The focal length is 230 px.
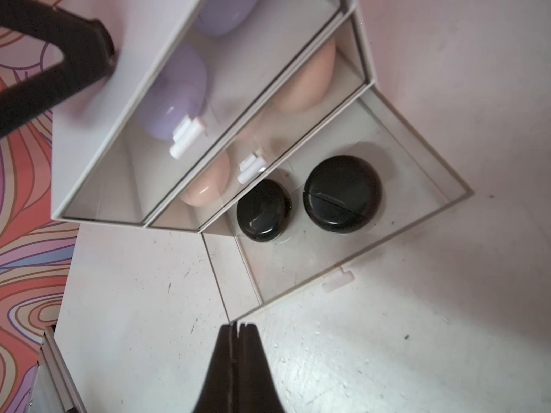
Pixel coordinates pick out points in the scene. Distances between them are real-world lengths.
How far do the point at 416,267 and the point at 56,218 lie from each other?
20.1 centimetres

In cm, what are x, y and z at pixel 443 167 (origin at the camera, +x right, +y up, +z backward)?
(10.0, 2.2, -15.5)

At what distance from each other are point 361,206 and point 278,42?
0.329 feet

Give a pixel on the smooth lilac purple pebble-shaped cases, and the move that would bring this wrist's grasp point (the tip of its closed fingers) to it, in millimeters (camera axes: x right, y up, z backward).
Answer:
[173,103], offset (-33, 93, -3)

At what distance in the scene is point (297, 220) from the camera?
0.643ft

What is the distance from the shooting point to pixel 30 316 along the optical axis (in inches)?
16.10

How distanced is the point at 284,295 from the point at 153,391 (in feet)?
0.668

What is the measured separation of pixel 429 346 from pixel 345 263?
0.060m

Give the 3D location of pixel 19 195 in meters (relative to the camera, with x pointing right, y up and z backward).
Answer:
(-0.476, 0.019, -0.367)

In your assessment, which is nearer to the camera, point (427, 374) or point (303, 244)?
point (427, 374)

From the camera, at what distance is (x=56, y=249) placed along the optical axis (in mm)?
425

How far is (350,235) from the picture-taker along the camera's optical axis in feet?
0.574

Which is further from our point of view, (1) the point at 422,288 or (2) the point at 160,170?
(1) the point at 422,288

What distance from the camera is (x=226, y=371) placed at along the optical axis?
67 mm

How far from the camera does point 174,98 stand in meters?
0.097

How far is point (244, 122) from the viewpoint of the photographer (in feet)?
0.362

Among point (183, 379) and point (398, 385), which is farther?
point (183, 379)

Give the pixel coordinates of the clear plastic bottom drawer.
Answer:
(353, 255)

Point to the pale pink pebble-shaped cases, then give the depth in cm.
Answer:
(310, 82), 11.6 cm

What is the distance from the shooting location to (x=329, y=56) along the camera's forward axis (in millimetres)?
113
